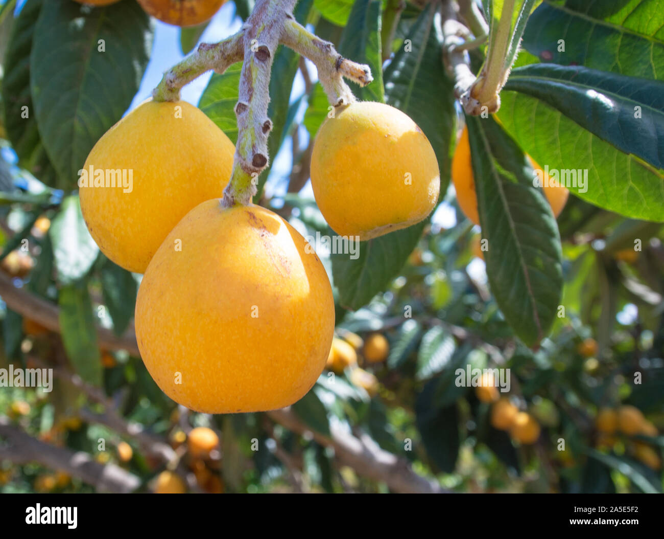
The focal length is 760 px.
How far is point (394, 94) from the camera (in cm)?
25.7
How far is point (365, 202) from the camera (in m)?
0.183
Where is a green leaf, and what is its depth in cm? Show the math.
Position in the image: (517, 233)
Edge pixels: (489, 119), (540, 339)
Size in pixels = sqrt((540 - 489)^2 + (339 - 119)^2) = 226 px
Real size ≈ 8.0 cm
Distance = focal length * real size / size in pixels = 760 * 8.0 / 226 = 26.9 cm
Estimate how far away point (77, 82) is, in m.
0.272
